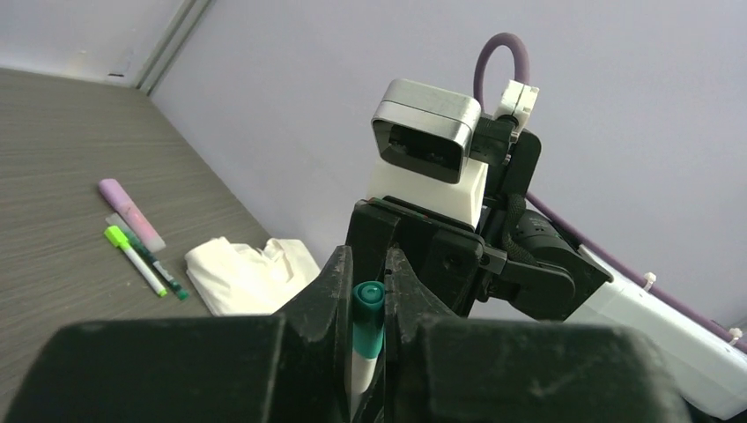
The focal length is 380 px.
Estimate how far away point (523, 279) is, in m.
0.230
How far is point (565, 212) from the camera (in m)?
0.597
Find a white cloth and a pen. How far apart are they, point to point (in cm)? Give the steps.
White cloth: at (247, 279), depth ≈ 53.5 cm
Pen: at (113, 233), depth ≈ 45.4 cm
Difference in the image plane ≈ 15.3 cm
Depth difference = 53.5 - 45.4 = 8.1 cm
Straight-line distance = √(difference in the image plane² + depth difference²) = √(15.3² + 8.1²) = 17.3 cm
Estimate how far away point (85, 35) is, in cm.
60.1
